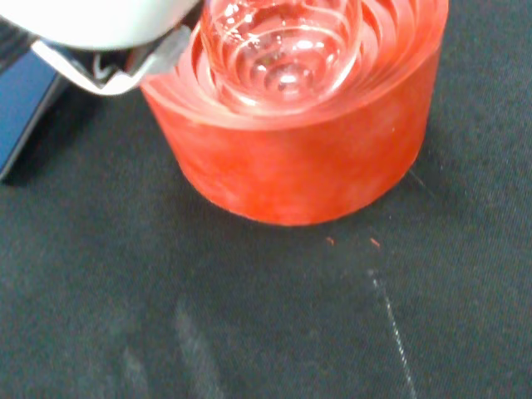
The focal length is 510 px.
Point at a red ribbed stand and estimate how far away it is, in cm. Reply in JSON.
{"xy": [307, 168], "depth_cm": 13.9}
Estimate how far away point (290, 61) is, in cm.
15.7
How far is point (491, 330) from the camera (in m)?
0.139
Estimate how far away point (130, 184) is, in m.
0.181
